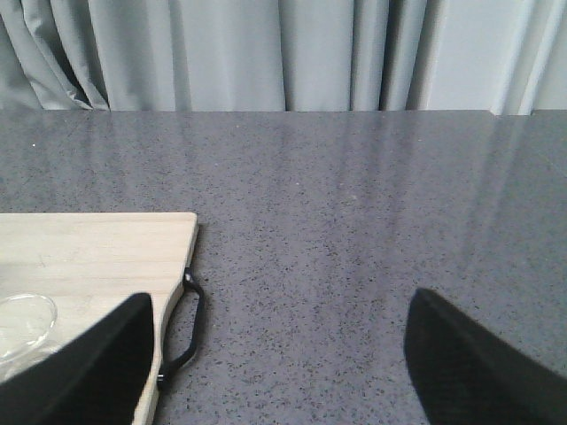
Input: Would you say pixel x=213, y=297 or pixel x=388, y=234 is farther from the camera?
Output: Pixel x=388, y=234.
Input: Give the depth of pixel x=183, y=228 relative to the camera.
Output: 42.6cm.
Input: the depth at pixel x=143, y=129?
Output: 66.8cm.
